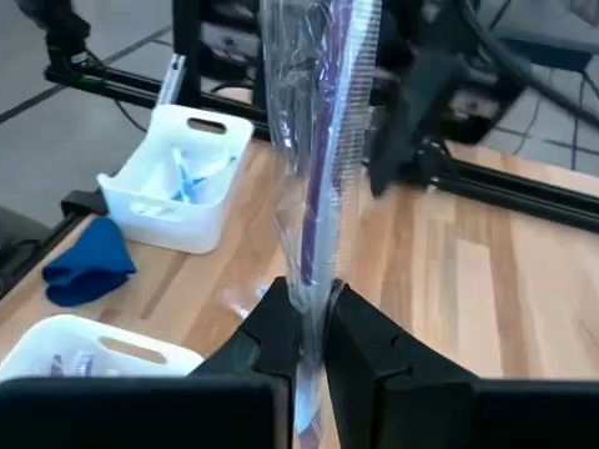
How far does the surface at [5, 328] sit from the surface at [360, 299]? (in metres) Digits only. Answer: 0.399
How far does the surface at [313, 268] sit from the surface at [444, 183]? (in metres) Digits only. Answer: 0.589
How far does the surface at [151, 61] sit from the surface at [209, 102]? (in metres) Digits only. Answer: 2.359
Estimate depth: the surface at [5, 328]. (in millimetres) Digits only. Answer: 356
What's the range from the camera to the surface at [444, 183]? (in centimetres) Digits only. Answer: 63.6
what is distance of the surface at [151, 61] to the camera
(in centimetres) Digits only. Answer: 269.2
